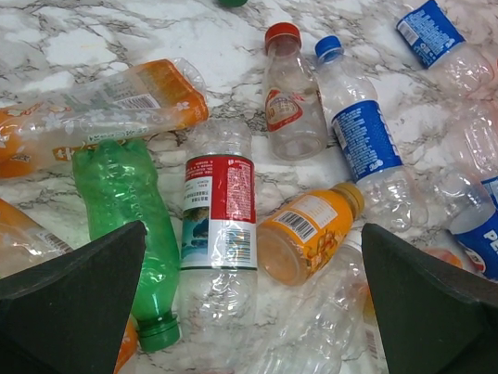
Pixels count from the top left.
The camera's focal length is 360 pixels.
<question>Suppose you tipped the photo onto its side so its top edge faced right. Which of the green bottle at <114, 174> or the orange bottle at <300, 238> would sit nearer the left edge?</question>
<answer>the orange bottle</answer>
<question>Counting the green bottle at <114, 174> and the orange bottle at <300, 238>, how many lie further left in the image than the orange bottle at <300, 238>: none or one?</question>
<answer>one</answer>
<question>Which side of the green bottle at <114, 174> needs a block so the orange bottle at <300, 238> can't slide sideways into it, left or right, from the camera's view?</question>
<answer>right</answer>
